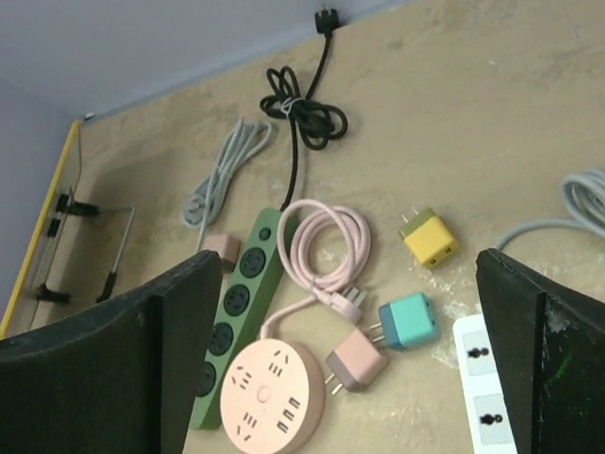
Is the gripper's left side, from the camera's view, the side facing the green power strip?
yes
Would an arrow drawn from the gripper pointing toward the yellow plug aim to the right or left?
right
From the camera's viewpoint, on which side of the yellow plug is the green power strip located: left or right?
left
